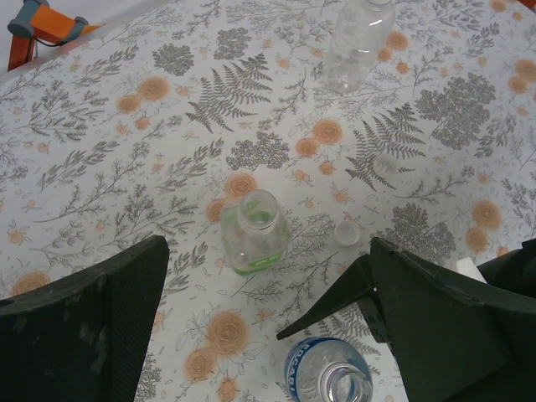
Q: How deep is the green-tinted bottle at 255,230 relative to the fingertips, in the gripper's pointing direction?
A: Still 6.4 cm.
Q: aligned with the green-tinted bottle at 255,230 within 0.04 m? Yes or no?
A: no
